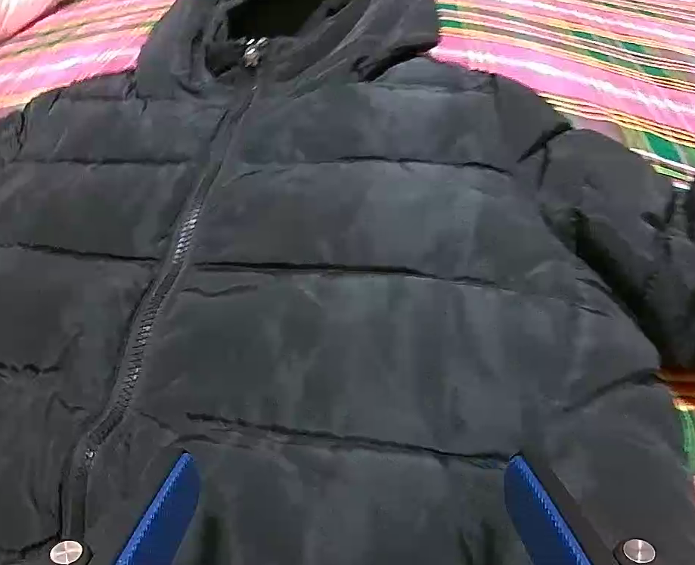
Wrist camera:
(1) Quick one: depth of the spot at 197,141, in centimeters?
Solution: 27.5 centimeters
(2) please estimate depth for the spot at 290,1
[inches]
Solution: 13.4 inches
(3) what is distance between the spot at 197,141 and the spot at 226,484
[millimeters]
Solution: 212 millimeters
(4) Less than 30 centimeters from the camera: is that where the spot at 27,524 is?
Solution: yes
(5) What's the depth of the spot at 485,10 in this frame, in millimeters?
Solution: 529 millimeters
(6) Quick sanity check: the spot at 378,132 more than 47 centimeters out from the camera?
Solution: no
